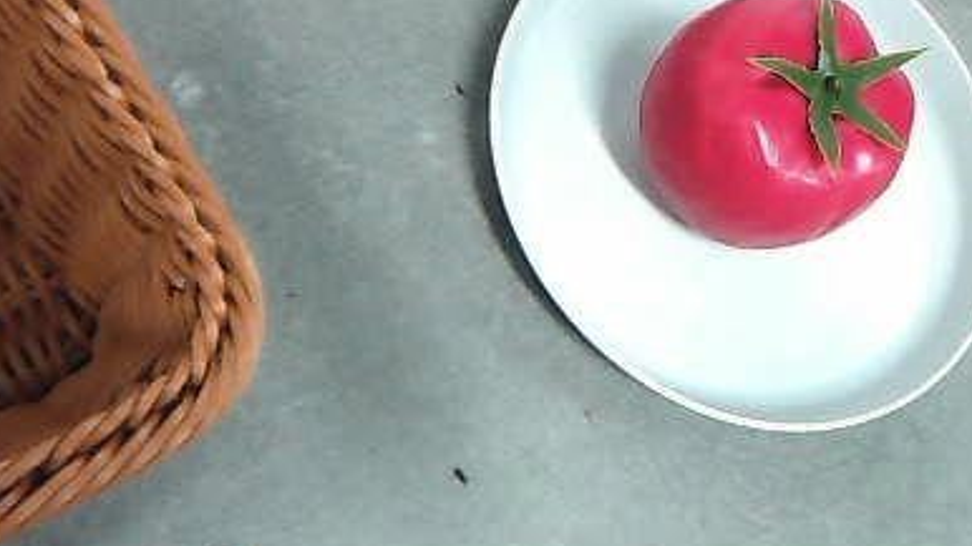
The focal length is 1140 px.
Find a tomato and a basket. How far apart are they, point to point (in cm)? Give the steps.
Tomato: at (779, 119), depth ~ 32.8 cm
Basket: at (39, 288), depth ~ 29.7 cm
Gap in the image plane ~ 20.1 cm
Depth gap = 32.8 - 29.7 = 3.1 cm
Distance = sqrt(gap in the image plane**2 + depth gap**2) = sqrt(20.1**2 + 3.1**2) = 20.3 cm
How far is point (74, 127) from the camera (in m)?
0.269
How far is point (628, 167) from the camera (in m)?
0.374
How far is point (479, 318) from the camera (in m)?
0.345
